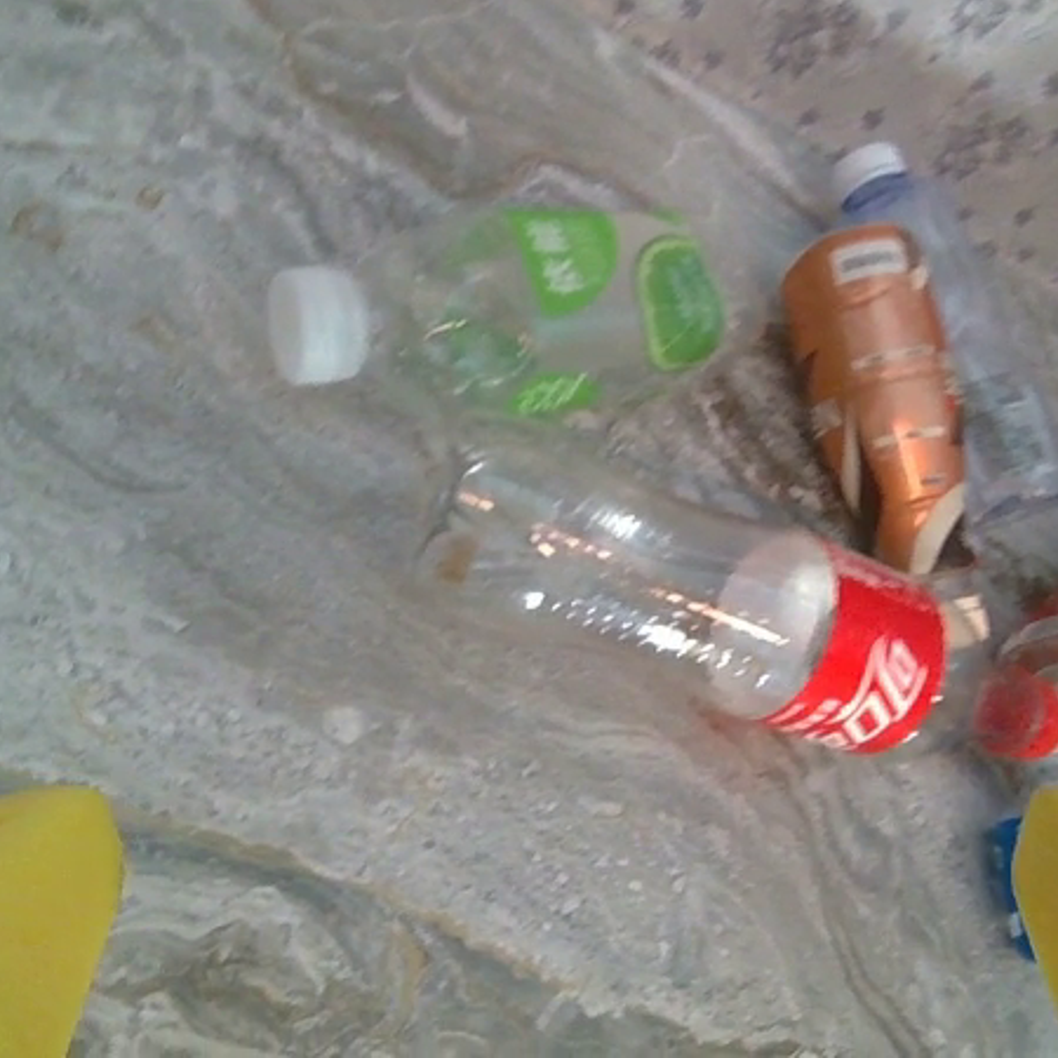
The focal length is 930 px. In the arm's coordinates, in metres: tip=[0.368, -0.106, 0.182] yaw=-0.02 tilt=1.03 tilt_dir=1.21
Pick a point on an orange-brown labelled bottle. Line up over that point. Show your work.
Orange-brown labelled bottle: at (861, 311)
Spot straight below the gripper: (235, 923)
Gap right in the picture ≈ 0.184 m
Gap up in the picture ≈ 0.215 m
Picture right, in the arm's axes = (cos(yaw), sin(yaw)) = (cos(-0.02), sin(-0.02)) = (1.000, -0.020)
Picture up, in the arm's axes = (-sin(yaw), cos(yaw)) = (0.020, 1.000)
Move = gap right × picture right + gap up × picture up = 0.184 × (1.000, -0.020) + 0.215 × (0.020, 1.000) = (0.188, 0.211) m
Goal = tip + move = (0.368, -0.106) + (0.188, 0.211) = (0.556, 0.105) m
Length of the move = √(0.188² + 0.211²) = 0.283 m
Lined up to begin with (within 0.02 m)? 0.283 ≥ 0.02, so no
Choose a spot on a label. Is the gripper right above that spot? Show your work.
Label: at (866, 694)
Spot straight below the gripper: (235, 923)
Gap right in the picture ≈ 0.161 m
Gap up in the picture ≈ 0.065 m
Picture right, in the arm's axes = (cos(yaw), sin(yaw)) = (cos(-0.02), sin(-0.02)) = (1.000, -0.020)
Picture up, in the arm's axes = (-sin(yaw), cos(yaw)) = (0.020, 1.000)
Move = gap right × picture right + gap up × picture up = 0.161 × (1.000, -0.020) + 0.065 × (0.020, 1.000) = (0.162, 0.062) m
Goal = tip + move = (0.368, -0.106) + (0.162, 0.062) = (0.530, -0.044) m
Length of the move = √(0.162² + 0.062²) = 0.173 m
Lined up (within 0.02 m)? 0.173 ≥ 0.02, so no
